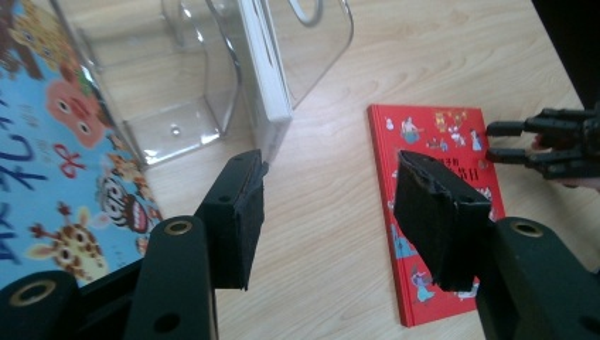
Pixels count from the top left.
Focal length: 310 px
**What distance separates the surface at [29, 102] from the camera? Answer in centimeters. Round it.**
18 cm

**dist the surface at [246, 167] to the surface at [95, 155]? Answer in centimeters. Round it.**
17 cm

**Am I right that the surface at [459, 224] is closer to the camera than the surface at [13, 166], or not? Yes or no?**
yes

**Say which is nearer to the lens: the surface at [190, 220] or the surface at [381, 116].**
the surface at [190, 220]

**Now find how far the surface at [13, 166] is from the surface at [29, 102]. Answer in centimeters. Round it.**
5 cm

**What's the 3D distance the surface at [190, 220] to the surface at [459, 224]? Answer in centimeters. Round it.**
6 cm

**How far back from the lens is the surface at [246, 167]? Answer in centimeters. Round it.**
10 cm

